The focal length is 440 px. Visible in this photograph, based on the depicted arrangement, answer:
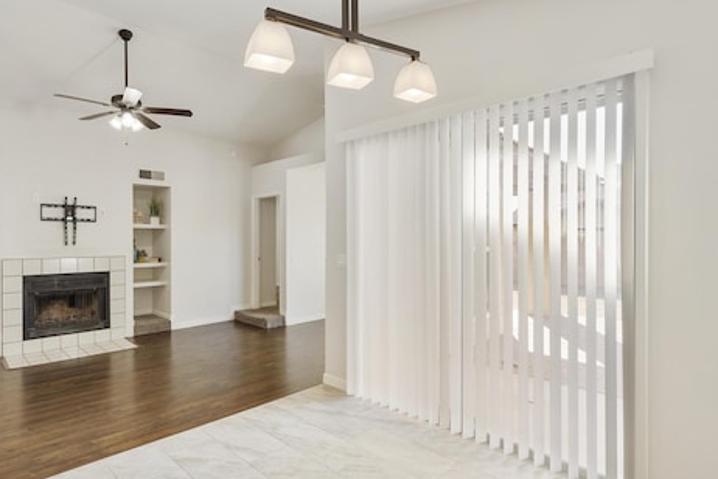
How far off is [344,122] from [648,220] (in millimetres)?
2444

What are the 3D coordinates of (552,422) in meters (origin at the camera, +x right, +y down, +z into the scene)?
(1.16, 1.12, 2.82)

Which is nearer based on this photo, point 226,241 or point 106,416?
point 106,416

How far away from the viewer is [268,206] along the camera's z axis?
815 cm

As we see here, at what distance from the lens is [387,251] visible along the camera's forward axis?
12.1 feet

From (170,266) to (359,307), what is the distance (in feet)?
13.3

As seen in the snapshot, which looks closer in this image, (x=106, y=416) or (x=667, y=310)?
(x=667, y=310)

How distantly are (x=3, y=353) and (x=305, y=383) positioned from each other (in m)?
3.85

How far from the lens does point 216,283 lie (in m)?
7.26

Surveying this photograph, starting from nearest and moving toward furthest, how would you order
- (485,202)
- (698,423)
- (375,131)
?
(698,423)
(485,202)
(375,131)

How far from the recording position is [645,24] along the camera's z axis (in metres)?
2.55

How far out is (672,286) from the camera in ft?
8.15

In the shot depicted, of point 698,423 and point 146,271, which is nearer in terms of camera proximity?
point 698,423

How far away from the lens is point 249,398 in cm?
385

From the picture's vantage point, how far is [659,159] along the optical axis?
2497 millimetres

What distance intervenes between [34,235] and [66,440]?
3399mm

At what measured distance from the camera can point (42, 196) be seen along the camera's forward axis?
526 centimetres

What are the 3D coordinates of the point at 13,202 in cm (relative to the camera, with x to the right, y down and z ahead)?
(-429, -45, 501)

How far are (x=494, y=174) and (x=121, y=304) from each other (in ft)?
17.7

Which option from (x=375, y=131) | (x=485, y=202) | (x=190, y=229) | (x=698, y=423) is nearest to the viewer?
(x=698, y=423)

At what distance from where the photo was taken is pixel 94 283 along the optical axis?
571 cm

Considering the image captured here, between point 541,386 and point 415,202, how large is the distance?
5.00 ft

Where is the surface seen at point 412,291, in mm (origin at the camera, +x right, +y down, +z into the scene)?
(402, 410, 3522)
